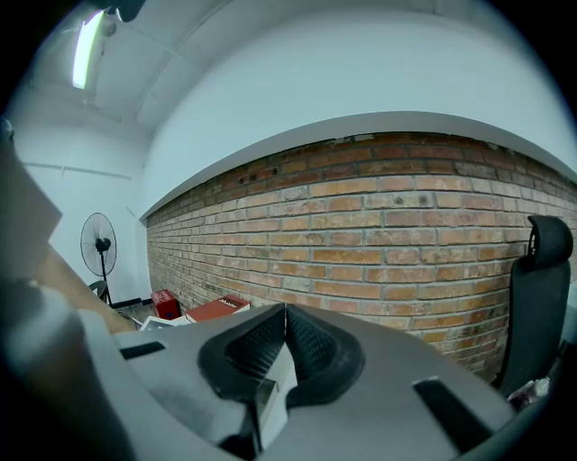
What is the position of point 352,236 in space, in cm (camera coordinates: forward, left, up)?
(41.1, -20.3, -1.5)

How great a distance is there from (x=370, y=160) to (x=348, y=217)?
209 millimetres

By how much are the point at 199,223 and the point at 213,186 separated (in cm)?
25.1

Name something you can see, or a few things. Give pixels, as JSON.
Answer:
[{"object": "fan", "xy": [100, 248]}]

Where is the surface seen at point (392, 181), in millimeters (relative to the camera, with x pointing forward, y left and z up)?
(356, -326, 159)

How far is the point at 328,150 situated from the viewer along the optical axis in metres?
0.445

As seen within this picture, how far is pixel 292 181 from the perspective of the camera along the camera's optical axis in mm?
507

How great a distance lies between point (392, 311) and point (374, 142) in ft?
1.868

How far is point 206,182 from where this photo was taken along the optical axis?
2.482 ft

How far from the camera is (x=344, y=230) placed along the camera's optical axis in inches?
16.68

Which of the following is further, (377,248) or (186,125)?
(186,125)

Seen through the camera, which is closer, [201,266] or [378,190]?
[378,190]

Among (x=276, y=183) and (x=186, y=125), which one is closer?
(x=276, y=183)

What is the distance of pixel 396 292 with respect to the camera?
34.3 cm

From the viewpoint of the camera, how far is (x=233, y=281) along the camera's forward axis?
633mm

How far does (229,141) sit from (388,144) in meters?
0.595

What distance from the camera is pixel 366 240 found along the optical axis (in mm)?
393

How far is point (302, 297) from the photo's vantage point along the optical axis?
47.9 cm
